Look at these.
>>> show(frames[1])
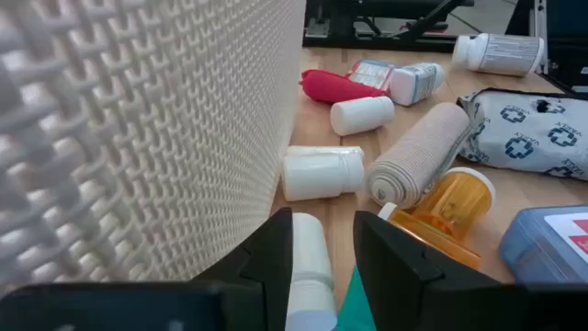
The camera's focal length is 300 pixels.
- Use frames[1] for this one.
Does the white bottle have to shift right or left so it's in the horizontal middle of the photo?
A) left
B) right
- A
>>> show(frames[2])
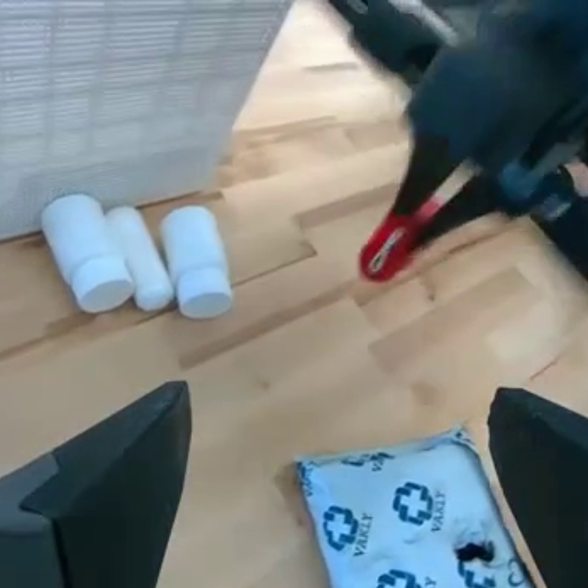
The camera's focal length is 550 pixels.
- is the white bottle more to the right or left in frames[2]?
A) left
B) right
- A
